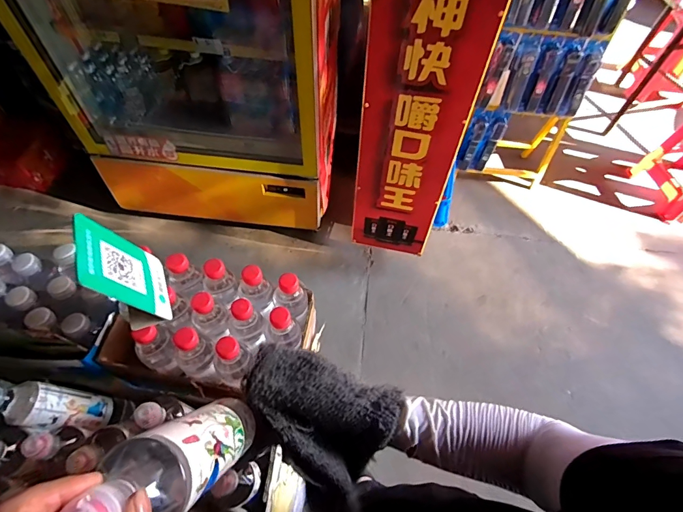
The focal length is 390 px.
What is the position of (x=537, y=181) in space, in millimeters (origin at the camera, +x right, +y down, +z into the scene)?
(1115, -422, 2204)

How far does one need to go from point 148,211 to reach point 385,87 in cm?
125.4

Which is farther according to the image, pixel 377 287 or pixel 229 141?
pixel 377 287

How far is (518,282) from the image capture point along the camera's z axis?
5.500ft

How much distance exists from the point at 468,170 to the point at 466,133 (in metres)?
0.21

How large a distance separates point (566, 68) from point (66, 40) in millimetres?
1946

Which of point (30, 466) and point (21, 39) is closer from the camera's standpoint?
point (30, 466)

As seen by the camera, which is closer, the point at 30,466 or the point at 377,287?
the point at 30,466

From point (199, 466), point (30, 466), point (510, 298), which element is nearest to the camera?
point (199, 466)

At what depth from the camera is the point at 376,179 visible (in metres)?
1.35

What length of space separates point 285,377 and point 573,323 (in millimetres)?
1674

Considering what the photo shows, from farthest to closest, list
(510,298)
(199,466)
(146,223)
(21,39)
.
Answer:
1. (146,223)
2. (510,298)
3. (21,39)
4. (199,466)

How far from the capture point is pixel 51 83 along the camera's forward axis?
130.6 cm

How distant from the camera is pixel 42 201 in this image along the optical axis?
192.1 centimetres

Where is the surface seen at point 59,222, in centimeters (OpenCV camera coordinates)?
(-136.2, -16.3, 190.2)

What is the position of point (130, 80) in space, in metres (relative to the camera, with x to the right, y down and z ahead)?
(-0.771, -0.641, 1.440)

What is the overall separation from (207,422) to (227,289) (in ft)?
1.43

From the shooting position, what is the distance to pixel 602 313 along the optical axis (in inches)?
67.65

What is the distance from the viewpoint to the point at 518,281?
167.6cm

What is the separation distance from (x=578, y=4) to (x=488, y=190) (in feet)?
2.87

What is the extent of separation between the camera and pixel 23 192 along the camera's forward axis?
6.267 ft

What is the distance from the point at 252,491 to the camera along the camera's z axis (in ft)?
1.84

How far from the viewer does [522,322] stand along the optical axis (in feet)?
5.39
